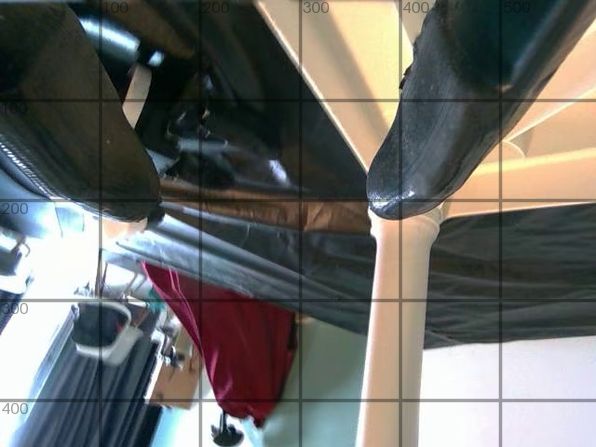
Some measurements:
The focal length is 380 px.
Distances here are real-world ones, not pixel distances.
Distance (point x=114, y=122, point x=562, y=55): 3.4 inches
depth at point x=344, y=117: 9.3 inches
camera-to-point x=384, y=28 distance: 7.8 inches
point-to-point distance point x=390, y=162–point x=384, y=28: 5.8 inches
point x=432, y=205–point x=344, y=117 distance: 6.5 inches
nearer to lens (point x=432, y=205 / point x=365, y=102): Point x=432, y=205
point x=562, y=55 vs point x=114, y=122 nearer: Point x=562, y=55
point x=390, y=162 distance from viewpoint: 3.3 inches
